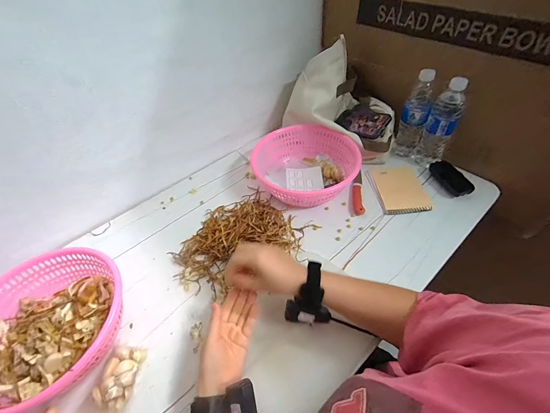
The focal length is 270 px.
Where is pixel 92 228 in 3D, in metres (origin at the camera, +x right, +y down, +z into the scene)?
(-0.433, 0.053, 0.645)

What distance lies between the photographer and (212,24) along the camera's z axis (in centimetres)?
59.2

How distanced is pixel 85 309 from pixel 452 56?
877 mm

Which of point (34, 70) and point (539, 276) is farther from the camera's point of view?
point (539, 276)

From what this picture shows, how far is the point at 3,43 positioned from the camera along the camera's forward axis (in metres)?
0.413

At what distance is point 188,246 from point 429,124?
616 millimetres

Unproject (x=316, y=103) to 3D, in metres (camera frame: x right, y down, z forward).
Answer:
(0.105, -0.258, 0.686)

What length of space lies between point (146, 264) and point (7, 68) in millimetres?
398

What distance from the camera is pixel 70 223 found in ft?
2.017

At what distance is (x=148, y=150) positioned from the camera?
2.078ft

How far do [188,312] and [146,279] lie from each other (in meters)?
0.121

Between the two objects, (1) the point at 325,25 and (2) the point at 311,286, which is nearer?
(2) the point at 311,286

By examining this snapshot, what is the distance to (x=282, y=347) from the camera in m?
0.470

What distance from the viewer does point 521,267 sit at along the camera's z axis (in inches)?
30.58

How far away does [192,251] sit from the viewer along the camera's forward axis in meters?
0.578

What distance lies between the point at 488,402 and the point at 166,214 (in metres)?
0.643

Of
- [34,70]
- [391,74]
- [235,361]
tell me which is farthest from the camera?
[391,74]

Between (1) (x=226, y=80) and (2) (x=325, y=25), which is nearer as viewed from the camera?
(1) (x=226, y=80)

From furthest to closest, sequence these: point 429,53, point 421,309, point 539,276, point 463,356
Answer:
point 539,276 > point 429,53 > point 421,309 > point 463,356

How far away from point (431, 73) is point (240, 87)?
1.481ft

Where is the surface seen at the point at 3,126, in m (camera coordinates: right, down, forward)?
(-0.460, -0.136, 0.461)

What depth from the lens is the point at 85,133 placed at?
0.539 m

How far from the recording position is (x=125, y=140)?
0.587 m
